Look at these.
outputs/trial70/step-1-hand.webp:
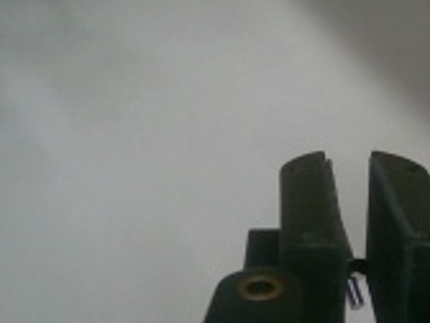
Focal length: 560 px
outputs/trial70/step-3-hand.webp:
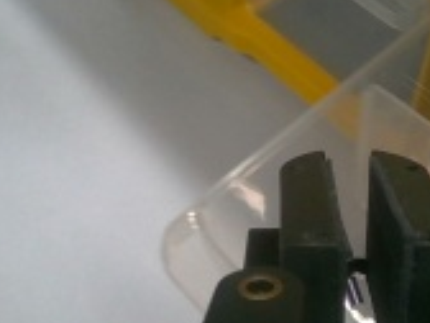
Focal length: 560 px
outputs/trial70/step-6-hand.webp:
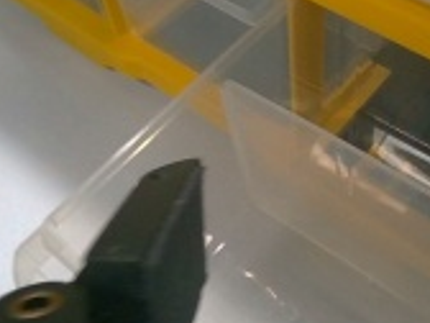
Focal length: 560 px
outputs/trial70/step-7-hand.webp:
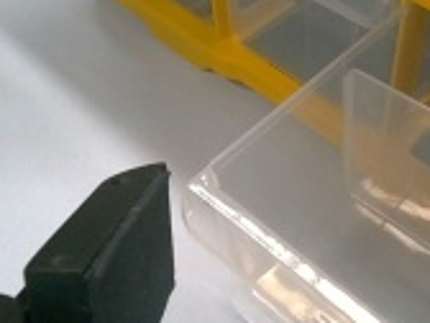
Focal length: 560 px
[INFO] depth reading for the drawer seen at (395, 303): 0.235 meters
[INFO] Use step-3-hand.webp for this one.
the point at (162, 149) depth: 0.282 meters
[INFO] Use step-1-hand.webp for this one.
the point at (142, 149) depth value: 0.260 meters
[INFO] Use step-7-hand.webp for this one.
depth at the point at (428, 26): 0.217 meters
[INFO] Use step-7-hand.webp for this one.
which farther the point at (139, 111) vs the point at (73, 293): the point at (139, 111)
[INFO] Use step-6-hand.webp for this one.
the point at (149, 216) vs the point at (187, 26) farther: the point at (187, 26)
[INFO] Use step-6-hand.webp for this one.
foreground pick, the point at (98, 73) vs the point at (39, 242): the point at (39, 242)
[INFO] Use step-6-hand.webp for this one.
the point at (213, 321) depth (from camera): 0.227 meters
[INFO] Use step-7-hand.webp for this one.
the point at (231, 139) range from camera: 0.311 meters
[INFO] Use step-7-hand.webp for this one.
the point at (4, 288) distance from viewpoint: 0.270 meters
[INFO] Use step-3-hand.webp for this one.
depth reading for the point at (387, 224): 0.085 meters
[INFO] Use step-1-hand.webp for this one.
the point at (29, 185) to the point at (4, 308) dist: 0.056 meters
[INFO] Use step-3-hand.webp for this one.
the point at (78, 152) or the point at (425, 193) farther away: the point at (78, 152)
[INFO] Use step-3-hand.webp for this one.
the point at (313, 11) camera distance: 0.246 meters
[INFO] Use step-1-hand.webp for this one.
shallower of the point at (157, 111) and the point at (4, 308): the point at (4, 308)
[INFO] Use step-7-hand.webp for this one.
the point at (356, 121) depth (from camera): 0.206 meters
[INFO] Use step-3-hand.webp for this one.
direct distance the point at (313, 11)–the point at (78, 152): 0.133 meters
